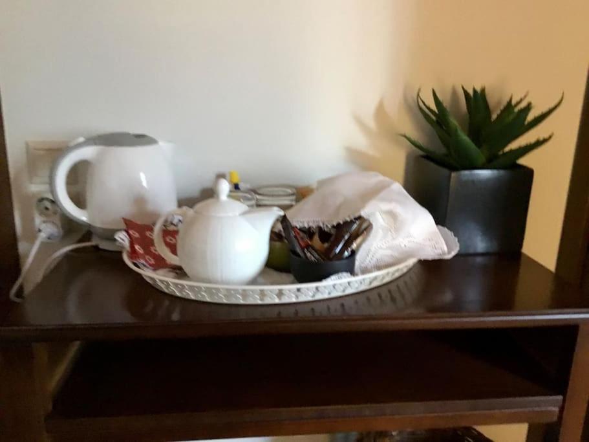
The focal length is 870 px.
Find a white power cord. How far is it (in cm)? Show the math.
Position in the image: (41, 237)
Endpoints: (8, 296), (61, 231)
Span in pixels = sqrt((61 - 8)**2 + (296 - 231)**2) = 84 px
Actual span ~ 14.6 cm
Depth = focal length * actual span / span in pixels = 870 * 14.6 / 84 = 151.2 cm
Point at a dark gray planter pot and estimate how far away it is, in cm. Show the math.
Position in the image: (476, 203)
Endpoints: (412, 178), (524, 222)
Span in pixels = sqrt((524 - 412)**2 + (222 - 178)**2) = 120 px
Actual span ~ 20.5 cm
Depth = focal length * actual span / span in pixels = 870 * 20.5 / 120 = 148.6 cm
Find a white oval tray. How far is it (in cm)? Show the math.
Position in the image: (270, 290)
Endpoints: (133, 270), (415, 262)
Span in pixels = sqrt((415 - 133)**2 + (270 - 262)**2) = 282 px
Actual span ~ 40.8 cm
Depth = focal length * actual span / span in pixels = 870 * 40.8 / 282 = 125.9 cm
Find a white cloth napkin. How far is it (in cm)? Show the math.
Position in the image: (385, 217)
Endpoints: (311, 195), (457, 250)
Span in pixels = sqrt((457 - 311)**2 + (250 - 195)**2) = 156 px
Actual span ~ 24.7 cm
Depth = focal length * actual span / span in pixels = 870 * 24.7 / 156 = 137.8 cm
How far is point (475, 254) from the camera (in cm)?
148.8
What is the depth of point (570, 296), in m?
1.311
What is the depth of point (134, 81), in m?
1.516
